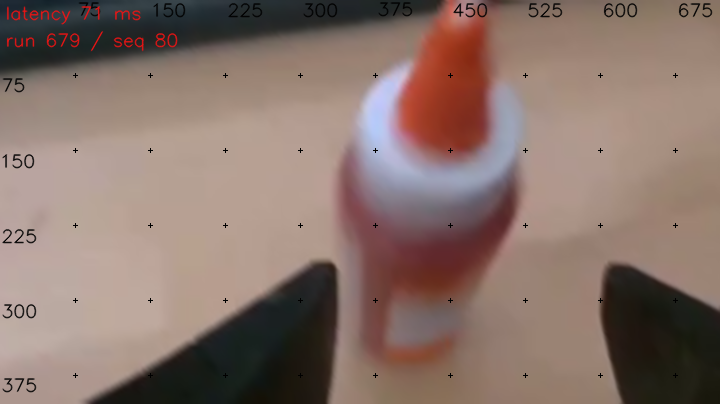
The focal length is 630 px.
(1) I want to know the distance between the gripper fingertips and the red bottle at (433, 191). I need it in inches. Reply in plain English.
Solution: approx 0.8 inches
